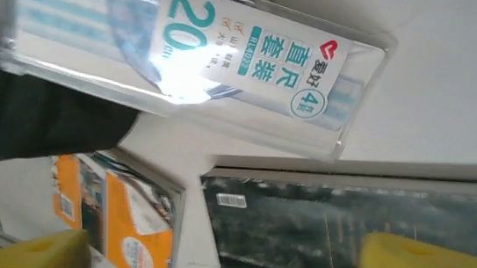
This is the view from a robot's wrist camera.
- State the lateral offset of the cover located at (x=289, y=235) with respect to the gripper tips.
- Right: 4.6 centimeters.
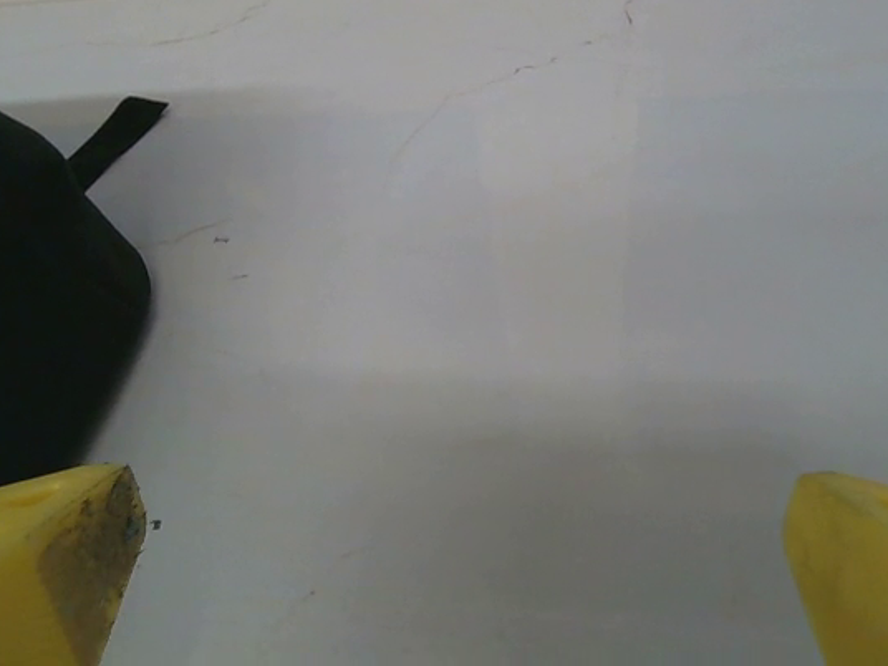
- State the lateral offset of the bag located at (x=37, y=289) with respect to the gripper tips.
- Left: 12.0 centimeters.
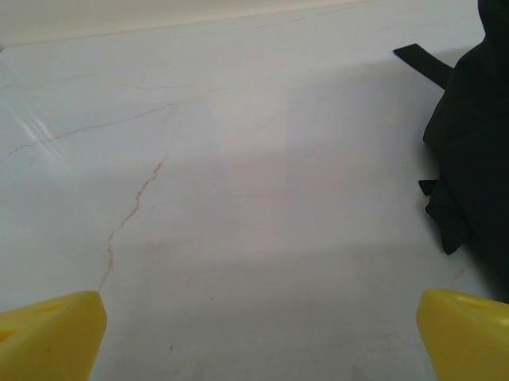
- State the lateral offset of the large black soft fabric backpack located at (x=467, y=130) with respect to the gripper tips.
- Right: 10.5 centimeters.
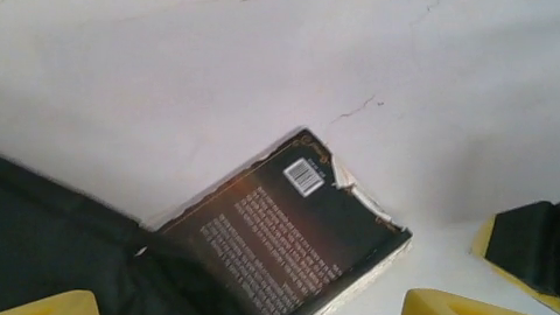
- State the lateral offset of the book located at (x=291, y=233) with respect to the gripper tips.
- Right: 3.7 centimeters.
